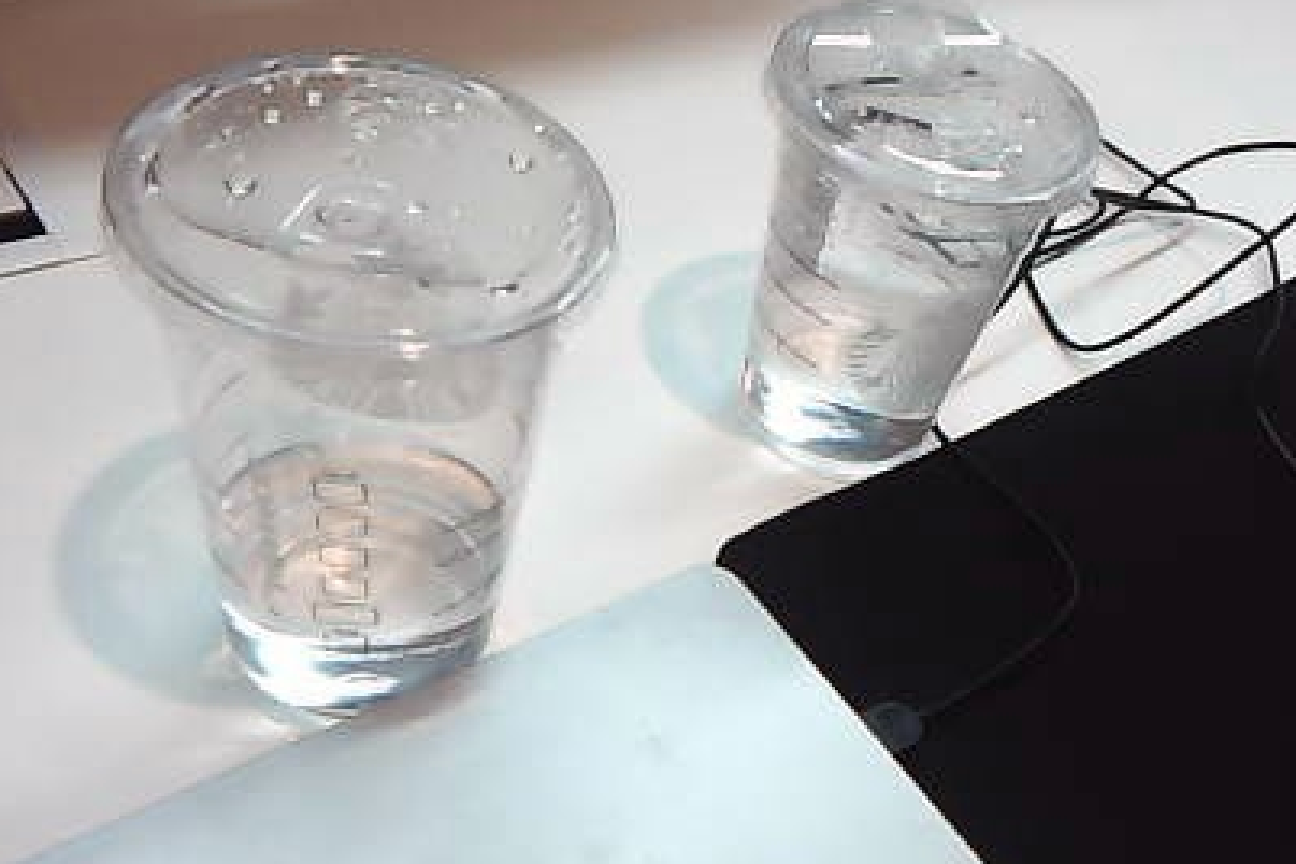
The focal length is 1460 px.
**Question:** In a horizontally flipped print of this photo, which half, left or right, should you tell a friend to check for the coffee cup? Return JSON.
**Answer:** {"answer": "right"}

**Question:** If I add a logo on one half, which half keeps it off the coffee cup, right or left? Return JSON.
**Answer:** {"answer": "right"}

